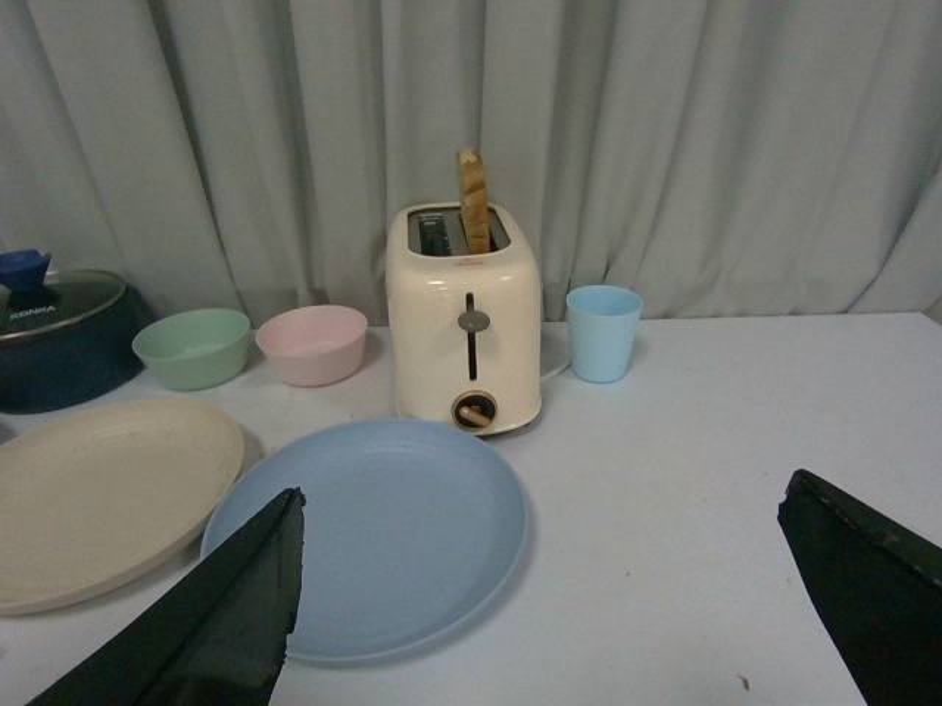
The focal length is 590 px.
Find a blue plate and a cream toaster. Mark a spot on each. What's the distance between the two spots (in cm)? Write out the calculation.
Blue plate: pixel (414, 508), depth: about 45.8 cm
Cream toaster: pixel (465, 312), depth: about 45.4 cm
Offset across the image: about 15.8 cm
Depth offset = 45.8 - 45.4 = 0.4 cm
Total distance = sqrt(offset across the image^2 + depth offset^2) = sqrt(15.8^2 + 0.4^2) = 15.8 cm
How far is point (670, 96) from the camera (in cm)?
56.3
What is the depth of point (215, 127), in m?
0.581
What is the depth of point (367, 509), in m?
0.458
